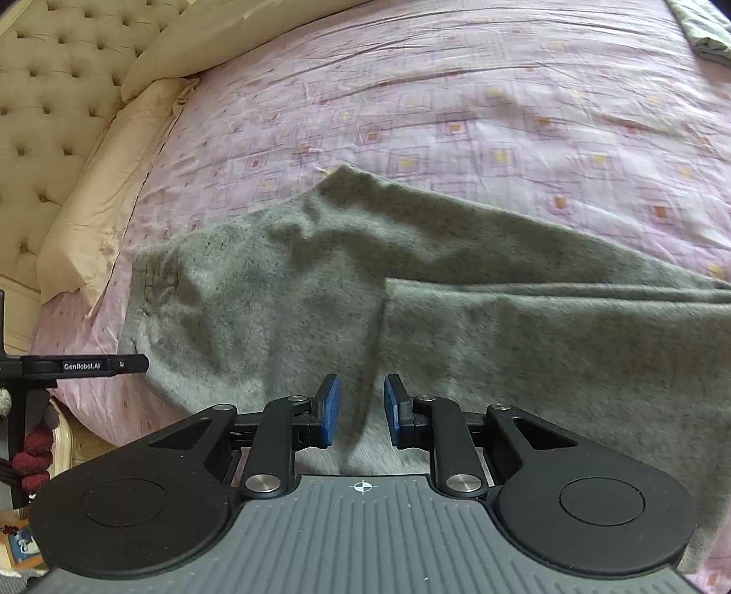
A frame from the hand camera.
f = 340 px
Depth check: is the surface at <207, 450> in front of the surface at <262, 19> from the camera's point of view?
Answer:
Yes
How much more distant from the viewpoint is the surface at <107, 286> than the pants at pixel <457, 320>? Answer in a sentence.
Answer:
The additional distance from the camera to the surface at <107, 286>, beyond the pants at pixel <457, 320>, is 31.1 cm.
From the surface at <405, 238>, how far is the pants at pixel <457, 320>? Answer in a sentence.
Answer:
The vector from the surface at <405, 238> to the pants at pixel <457, 320> has a length of 6.7 cm.
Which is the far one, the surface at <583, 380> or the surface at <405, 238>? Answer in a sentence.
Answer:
Between the surface at <583, 380> and the surface at <405, 238>, the object deeper in the scene is the surface at <405, 238>.
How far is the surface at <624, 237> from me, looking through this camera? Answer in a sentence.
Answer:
From the lens, the surface at <624, 237> is about 17.4 cm away.
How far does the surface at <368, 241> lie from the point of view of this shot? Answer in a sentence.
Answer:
The range from the camera to the surface at <368, 241> is 24.4 cm.
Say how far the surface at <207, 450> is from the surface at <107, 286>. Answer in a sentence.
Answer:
The straight-line distance between the surface at <207, 450> and the surface at <107, 286> is 64.3 cm.
